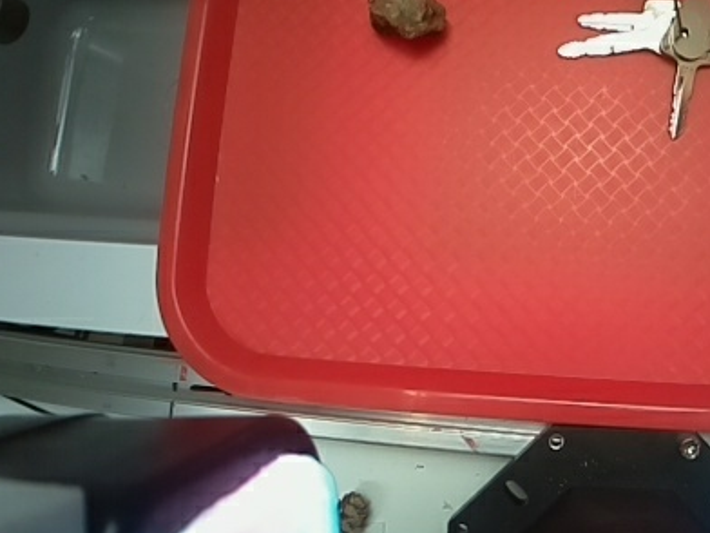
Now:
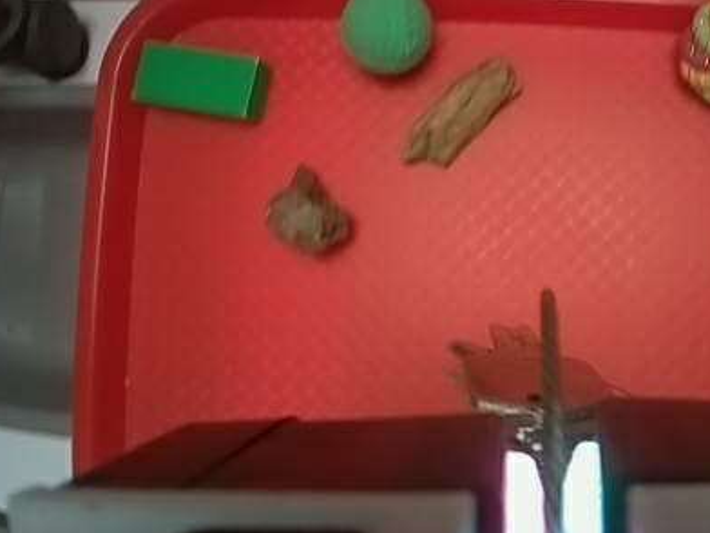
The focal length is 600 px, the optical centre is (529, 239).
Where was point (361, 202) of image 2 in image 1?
[455, 4]
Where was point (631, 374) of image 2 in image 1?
out of view
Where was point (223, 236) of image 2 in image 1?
[320, 40]
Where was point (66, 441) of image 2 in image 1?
[147, 247]
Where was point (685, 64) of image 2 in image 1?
out of view
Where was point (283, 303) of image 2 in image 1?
[376, 101]
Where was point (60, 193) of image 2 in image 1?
[161, 11]
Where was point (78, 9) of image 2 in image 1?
out of view
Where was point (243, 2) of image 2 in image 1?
out of view
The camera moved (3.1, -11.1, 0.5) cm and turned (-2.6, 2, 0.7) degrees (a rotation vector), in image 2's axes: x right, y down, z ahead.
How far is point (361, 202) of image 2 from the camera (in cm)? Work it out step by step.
Match in image 1: (455, 4)
Lens distortion: small
Corrected for the turn = (455, 4) rotated by (2.6, -2, -0.7) degrees = (429, -28)
Disparity in y = -28 - 202 = -230 px
Pixels from centre = -28 - 239 = -267 px
Depth = (focal length * move down - pixels from centre * move ahead) / disparity = (600 * (-11.1) - (-267) * 0.5) / (-230) = (-6660 - (-133.5)) / (-230) = -6526.5 / (-230) = 28.4 cm
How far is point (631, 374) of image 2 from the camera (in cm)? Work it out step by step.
Match in image 1: out of view, so can't triangulate
Depth by eye ~ 28.1 cm
